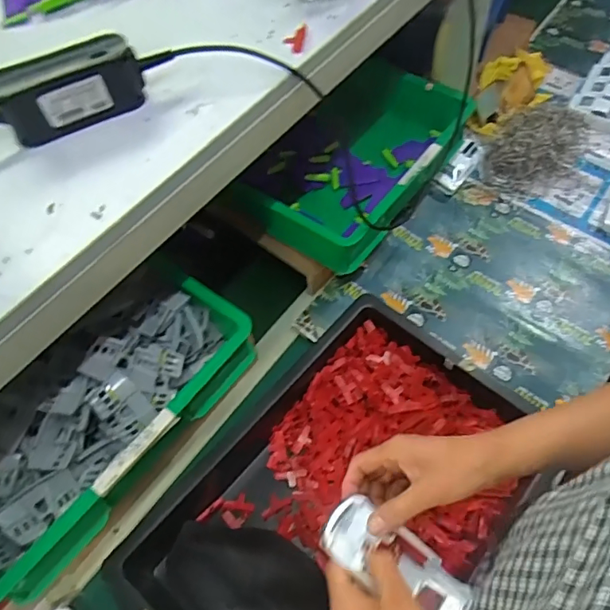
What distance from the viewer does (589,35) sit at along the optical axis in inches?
43.17

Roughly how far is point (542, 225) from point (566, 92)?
35.0 cm

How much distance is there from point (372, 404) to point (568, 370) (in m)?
0.295

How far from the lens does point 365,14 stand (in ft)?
1.726

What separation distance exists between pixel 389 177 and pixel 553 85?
1.616ft

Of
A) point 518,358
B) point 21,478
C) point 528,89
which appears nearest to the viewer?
point 21,478

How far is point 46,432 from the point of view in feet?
1.693

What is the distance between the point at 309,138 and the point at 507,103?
1.411 feet

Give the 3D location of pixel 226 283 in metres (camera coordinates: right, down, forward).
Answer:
(-0.139, -0.039, 0.910)

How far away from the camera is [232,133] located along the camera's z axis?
439 millimetres

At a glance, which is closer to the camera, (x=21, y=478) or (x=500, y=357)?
(x=21, y=478)

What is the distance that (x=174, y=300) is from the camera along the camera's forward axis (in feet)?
2.022

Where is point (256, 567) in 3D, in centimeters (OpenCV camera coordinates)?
(-5.0, 26.9, 51.3)

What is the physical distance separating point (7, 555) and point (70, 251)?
0.321 metres

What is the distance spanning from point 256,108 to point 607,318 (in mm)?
618

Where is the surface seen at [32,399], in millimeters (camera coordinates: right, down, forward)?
(-274, 95, 517)

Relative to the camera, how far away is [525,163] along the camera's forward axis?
881mm

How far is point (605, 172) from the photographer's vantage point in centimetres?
92.2

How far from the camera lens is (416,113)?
2.907ft

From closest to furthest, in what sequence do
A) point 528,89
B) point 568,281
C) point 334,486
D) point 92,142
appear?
1. point 92,142
2. point 334,486
3. point 568,281
4. point 528,89

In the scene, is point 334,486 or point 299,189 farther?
point 299,189

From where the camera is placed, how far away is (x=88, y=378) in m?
0.521

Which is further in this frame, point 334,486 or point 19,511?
point 334,486
